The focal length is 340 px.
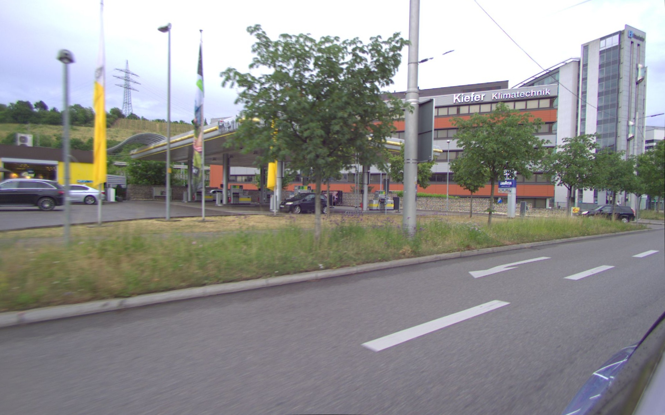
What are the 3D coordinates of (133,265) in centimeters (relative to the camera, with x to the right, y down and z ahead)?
(-339, 104, 599)

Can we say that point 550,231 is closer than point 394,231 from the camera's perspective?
No

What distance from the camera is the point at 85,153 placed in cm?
2844

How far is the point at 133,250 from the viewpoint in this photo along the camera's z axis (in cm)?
647

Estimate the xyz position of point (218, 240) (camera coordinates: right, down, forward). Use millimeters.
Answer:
(-2737, 890, 8571)

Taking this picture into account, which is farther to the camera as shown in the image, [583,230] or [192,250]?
[583,230]

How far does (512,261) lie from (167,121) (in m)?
14.3

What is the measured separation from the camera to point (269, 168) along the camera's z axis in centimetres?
1803

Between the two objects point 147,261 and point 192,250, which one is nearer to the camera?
point 147,261

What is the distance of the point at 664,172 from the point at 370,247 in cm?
5590

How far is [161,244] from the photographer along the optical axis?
708 cm

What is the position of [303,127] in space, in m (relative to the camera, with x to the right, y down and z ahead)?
(-0.60, -1.80, 8.43)

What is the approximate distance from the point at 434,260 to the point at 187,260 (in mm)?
6433

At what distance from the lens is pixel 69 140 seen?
6801 millimetres

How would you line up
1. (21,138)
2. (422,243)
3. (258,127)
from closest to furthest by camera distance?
(258,127) → (422,243) → (21,138)

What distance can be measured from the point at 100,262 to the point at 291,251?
3.81 metres

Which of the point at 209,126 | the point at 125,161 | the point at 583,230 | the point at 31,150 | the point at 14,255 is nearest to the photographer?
the point at 14,255

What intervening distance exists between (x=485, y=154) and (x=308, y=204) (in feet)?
42.0

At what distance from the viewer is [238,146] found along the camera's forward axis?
10.1 meters

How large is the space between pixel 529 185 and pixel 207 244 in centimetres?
6140

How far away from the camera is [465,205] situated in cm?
4295

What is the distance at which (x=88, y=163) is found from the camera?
28.7 metres

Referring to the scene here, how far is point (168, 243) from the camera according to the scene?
668 centimetres
